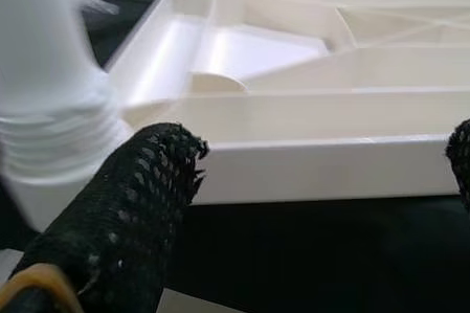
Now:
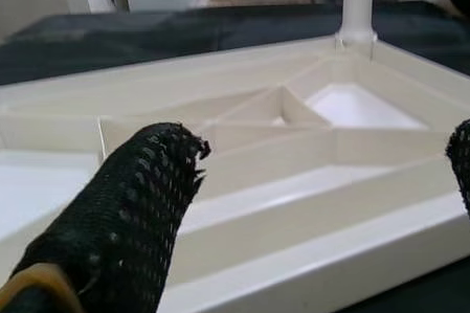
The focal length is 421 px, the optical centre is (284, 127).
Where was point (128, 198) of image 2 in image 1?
on the gripper
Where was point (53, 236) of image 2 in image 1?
on the gripper
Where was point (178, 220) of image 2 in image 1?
on the gripper
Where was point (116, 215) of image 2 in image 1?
on the gripper
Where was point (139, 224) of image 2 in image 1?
on the gripper
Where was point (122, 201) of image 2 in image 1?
on the gripper
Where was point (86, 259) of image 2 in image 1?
on the gripper
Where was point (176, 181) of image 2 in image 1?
on the gripper
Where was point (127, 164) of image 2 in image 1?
on the gripper
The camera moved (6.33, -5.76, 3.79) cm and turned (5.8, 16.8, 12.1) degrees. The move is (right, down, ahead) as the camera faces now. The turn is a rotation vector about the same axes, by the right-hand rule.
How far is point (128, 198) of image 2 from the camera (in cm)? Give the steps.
Match in image 1: it moves with the camera, so can't triangulate
Depth ≈ 6.9 cm
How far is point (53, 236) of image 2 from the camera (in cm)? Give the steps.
Match in image 1: it moves with the camera, so can't triangulate
Depth ≈ 6.0 cm
